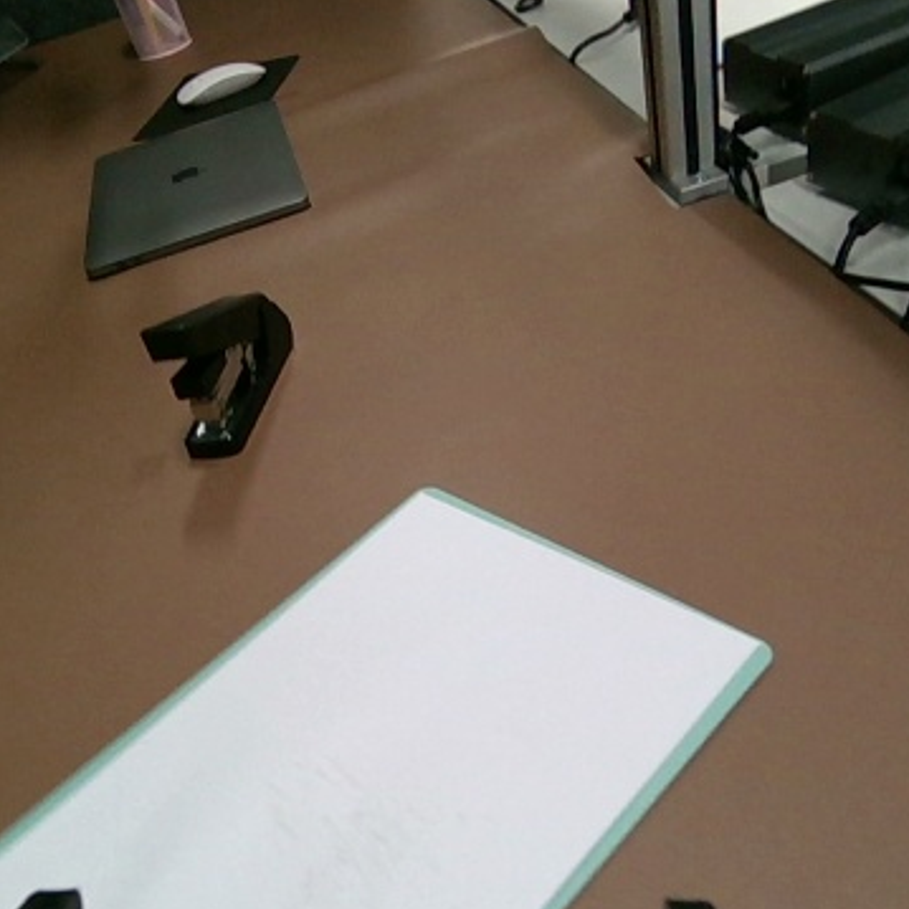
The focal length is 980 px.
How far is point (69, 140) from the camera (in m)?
1.212
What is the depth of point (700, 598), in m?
0.455
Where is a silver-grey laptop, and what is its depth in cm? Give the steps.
Position in the image: (219, 178)
Endpoints: (90, 220), (291, 152)
Apparent size = √((291 − 90)² + (220 − 152)²) = 212 px
Real size ≈ 21.1 cm
Distance from the camera = focal length × real size ÷ apparent size = 980 × 21.1 ÷ 212 = 97.5 cm
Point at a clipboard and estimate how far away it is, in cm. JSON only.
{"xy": [325, 849], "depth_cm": 39.8}
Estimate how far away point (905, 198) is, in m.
0.641
